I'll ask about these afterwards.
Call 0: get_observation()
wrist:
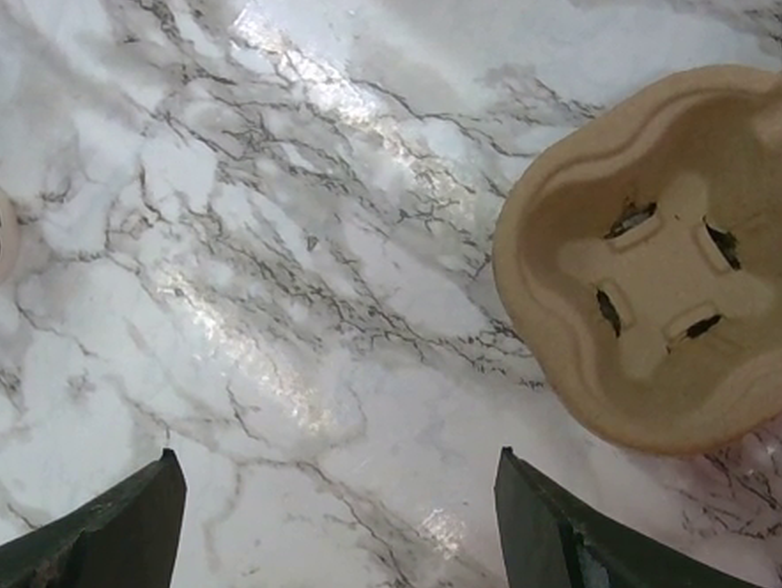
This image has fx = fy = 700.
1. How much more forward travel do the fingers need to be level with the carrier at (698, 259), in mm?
109 mm
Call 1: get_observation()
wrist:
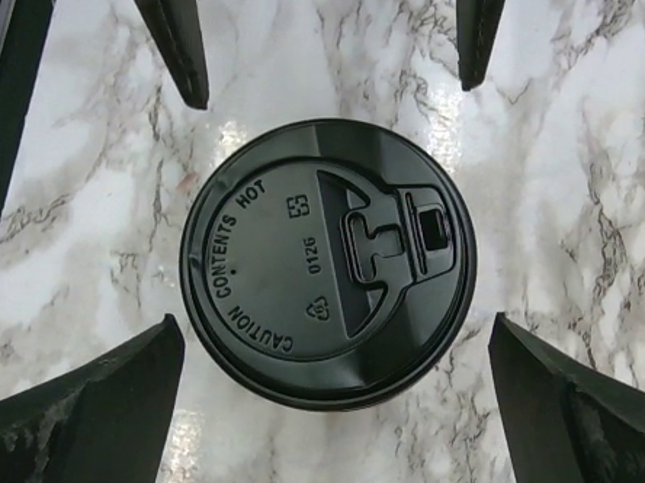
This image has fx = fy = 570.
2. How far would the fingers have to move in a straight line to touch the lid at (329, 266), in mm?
24 mm
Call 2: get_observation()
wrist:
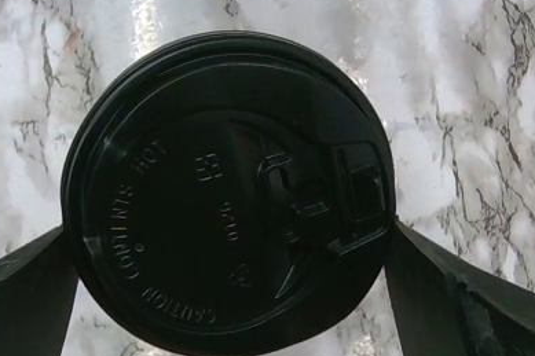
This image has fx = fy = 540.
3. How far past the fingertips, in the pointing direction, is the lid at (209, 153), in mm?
7 mm
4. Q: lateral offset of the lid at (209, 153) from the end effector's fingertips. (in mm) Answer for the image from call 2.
left by 4 mm
